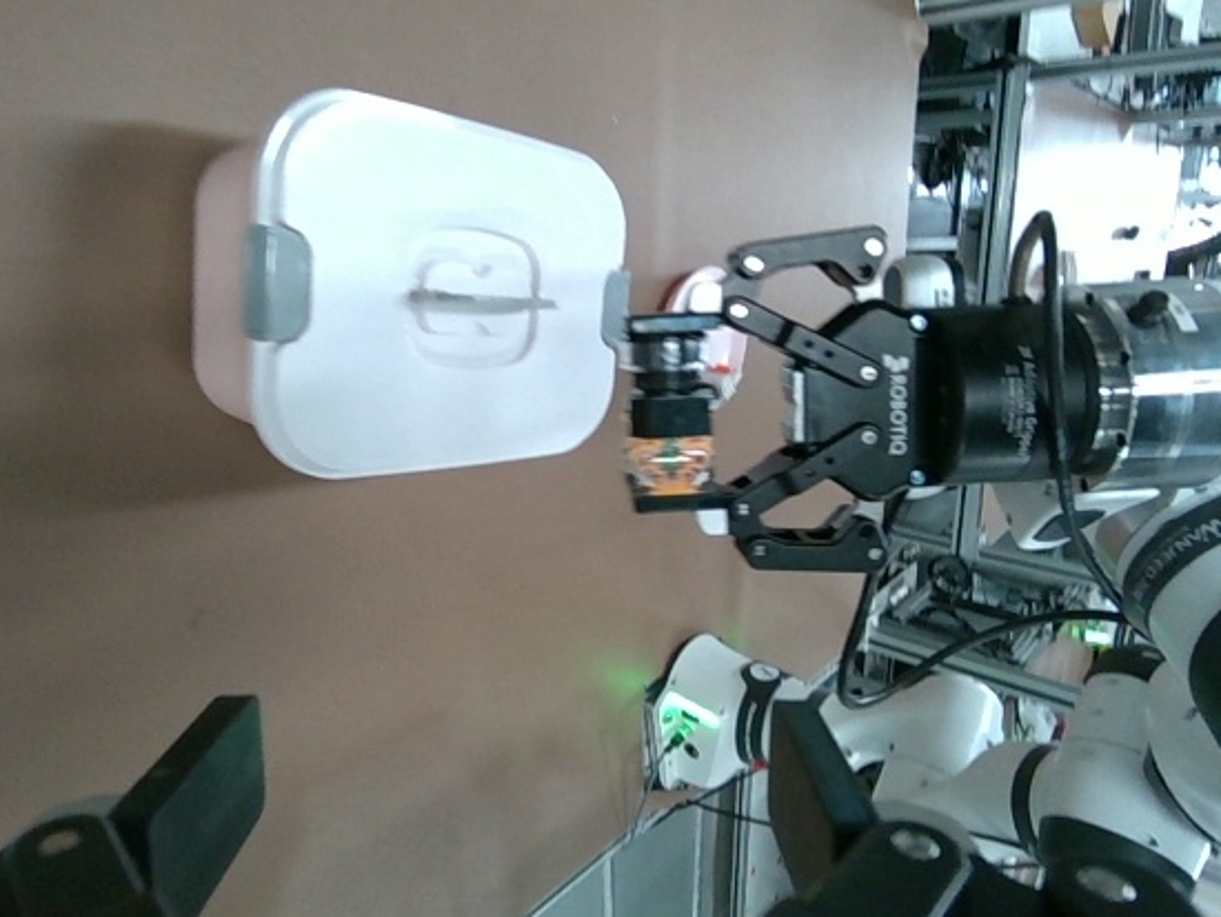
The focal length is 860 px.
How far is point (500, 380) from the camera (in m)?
0.64
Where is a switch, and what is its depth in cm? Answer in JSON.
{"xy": [667, 462], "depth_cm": 31.1}
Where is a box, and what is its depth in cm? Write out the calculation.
Pixel: (409, 172)
Edges: (426, 470), (444, 113)
Size in the image = √((444 − 426)² + (470 − 113)²) = 357 px
Real size ≈ 23.8 cm
Depth = focal length × real size / size in the image = 860 × 23.8 / 357 = 57.3 cm
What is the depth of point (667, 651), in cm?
115.6
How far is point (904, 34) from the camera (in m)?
1.45
